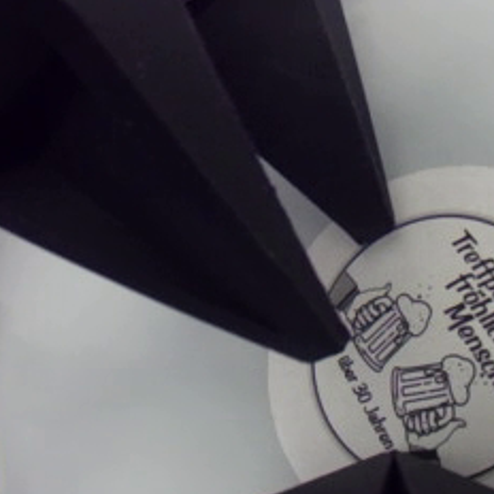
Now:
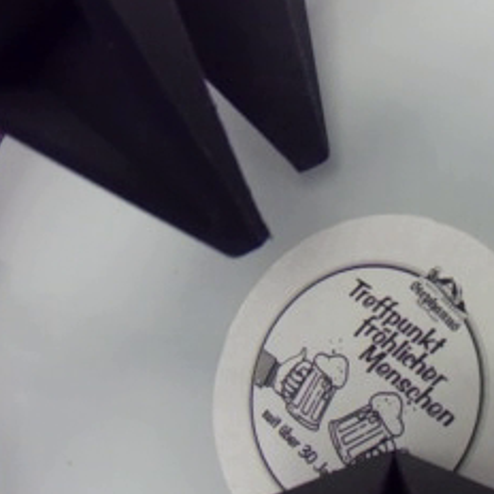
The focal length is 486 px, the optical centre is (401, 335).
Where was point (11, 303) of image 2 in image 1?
[9, 350]
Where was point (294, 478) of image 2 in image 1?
out of view
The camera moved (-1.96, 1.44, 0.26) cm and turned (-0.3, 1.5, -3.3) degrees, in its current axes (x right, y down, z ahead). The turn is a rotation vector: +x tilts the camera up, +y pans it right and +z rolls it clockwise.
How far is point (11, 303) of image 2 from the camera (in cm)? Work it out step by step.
In image 1: (9, 350)
Lens distortion: too large to triangulate
Estimated depth ≈ 24.6 cm
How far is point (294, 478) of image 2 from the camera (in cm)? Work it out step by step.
In image 1: out of view, so can't triangulate
Estimated depth ≈ 12.7 cm
